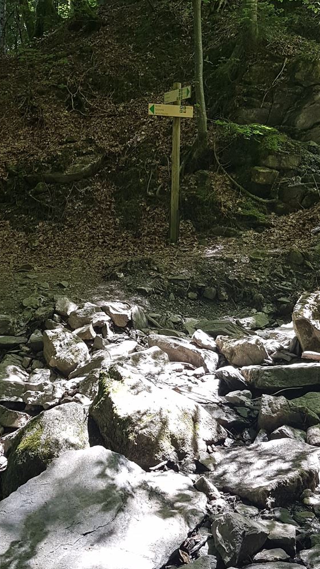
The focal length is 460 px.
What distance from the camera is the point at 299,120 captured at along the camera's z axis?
964 cm

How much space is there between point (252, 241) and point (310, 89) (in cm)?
384

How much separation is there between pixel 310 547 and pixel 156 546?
92cm

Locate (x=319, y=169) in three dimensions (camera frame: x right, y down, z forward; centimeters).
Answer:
(311, -224, 903)

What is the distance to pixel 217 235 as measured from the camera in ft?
28.7

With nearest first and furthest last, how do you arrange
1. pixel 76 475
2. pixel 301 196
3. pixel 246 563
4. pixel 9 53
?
pixel 246 563 → pixel 76 475 → pixel 301 196 → pixel 9 53

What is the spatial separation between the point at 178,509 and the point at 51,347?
2.63 m

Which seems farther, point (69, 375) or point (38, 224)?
point (38, 224)

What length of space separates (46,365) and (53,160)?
6230 mm

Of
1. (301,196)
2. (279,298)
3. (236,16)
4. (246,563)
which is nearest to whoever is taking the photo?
(246,563)

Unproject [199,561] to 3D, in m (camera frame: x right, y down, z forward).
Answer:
(0.22, 1.57, 2.63)

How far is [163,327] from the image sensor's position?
6220 millimetres

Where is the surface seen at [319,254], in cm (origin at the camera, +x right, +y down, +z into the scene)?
(261, -49, 758)

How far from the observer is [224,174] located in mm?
9447

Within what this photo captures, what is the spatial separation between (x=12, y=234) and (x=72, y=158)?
7.20 ft

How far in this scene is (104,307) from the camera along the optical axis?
608 centimetres

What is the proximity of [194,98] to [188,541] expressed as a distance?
9.52m

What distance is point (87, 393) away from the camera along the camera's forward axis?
173 inches

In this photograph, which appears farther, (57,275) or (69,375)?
(57,275)

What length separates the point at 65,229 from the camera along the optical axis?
30.7 feet

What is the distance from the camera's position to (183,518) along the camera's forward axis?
9.59 feet

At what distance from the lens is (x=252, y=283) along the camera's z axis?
23.8 feet

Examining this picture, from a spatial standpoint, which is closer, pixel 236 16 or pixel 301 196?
pixel 301 196
